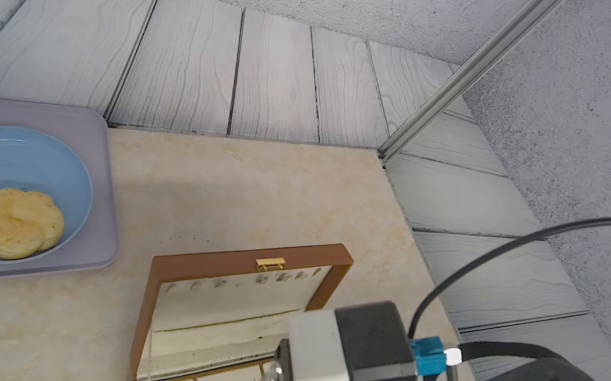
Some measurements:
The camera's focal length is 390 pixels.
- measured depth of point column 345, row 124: 87.9 centimeters.
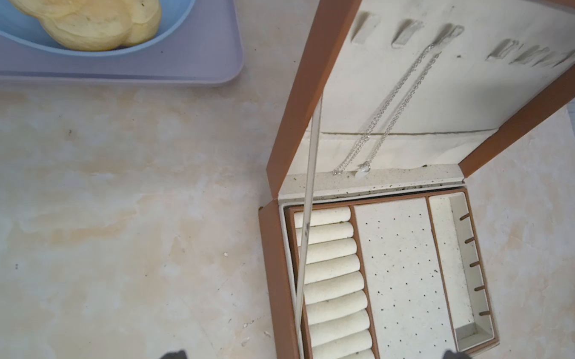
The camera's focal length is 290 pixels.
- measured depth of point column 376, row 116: 19.5 centimeters.
